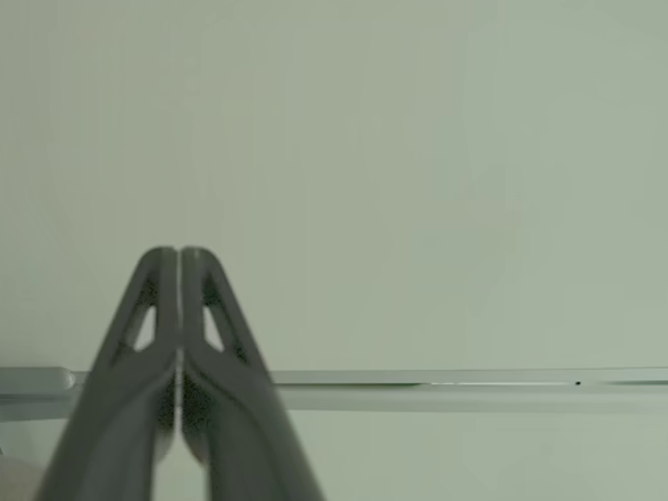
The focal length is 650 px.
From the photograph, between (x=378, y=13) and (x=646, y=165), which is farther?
(x=646, y=165)

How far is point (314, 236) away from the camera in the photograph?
769 mm

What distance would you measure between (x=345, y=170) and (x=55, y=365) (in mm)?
493

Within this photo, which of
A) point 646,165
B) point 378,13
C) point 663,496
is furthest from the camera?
point 663,496

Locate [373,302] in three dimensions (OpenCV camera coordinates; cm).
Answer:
(4.5, 6.4, 84.0)

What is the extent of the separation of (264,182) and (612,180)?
35.4cm

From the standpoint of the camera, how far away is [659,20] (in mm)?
651

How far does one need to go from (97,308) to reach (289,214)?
28.3 cm

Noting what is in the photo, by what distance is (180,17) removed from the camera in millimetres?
595

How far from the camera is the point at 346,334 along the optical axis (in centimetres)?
87.3

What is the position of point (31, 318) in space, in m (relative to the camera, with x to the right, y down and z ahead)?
(-0.397, 0.094, 0.807)

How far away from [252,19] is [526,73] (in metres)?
0.26

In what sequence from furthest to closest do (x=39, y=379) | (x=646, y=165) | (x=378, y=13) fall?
1. (x=39, y=379)
2. (x=646, y=165)
3. (x=378, y=13)

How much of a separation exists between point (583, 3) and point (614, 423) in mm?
592

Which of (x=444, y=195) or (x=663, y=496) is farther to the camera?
(x=663, y=496)

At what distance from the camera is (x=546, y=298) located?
85.8 cm

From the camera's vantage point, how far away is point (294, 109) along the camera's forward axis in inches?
26.34

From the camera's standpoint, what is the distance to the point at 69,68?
609 millimetres

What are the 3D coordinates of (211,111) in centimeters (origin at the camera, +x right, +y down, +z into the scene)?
(-12.2, -14.3, 65.8)

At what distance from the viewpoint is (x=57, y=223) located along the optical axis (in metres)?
0.72

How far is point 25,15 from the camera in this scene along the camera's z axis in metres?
0.57

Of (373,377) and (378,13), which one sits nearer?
(378,13)

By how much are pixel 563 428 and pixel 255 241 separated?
517mm
